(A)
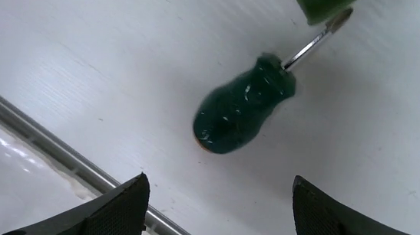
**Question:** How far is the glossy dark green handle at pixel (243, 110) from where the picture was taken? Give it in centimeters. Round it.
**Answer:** ~15 cm.

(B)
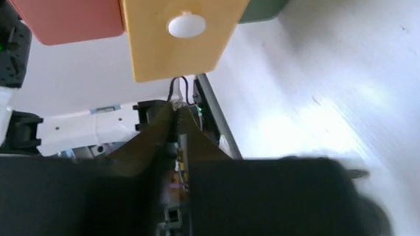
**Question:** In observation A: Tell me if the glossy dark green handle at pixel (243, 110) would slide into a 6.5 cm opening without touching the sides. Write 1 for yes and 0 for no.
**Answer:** 1

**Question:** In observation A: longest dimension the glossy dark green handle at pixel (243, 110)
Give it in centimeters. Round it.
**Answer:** ~6 cm.

